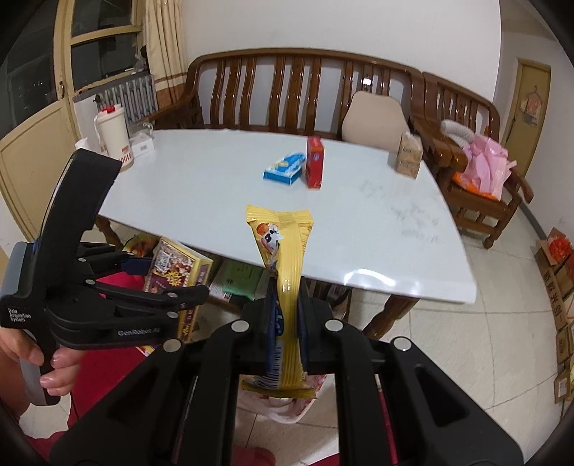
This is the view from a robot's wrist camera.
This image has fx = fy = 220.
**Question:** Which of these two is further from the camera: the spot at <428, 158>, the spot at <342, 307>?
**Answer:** The spot at <428, 158>.

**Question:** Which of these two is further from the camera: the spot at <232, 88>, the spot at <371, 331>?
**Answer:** The spot at <232, 88>.

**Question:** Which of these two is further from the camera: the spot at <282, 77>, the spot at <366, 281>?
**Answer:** The spot at <282, 77>.

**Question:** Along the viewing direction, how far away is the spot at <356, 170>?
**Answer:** 48.2 centimeters.

